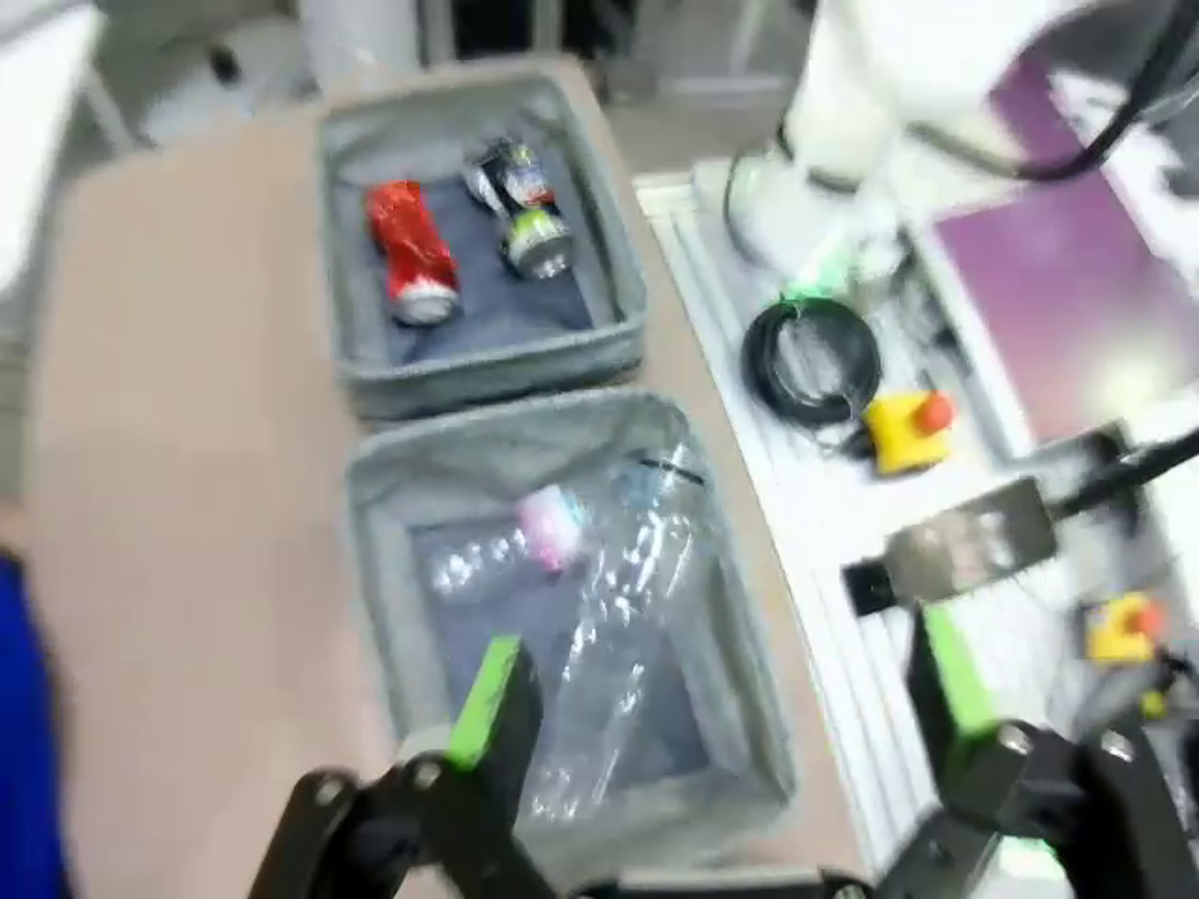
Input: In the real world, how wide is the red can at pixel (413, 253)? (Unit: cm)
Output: Looks like 4.8 cm.
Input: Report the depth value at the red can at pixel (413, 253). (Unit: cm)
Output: 48.9 cm, roughly.
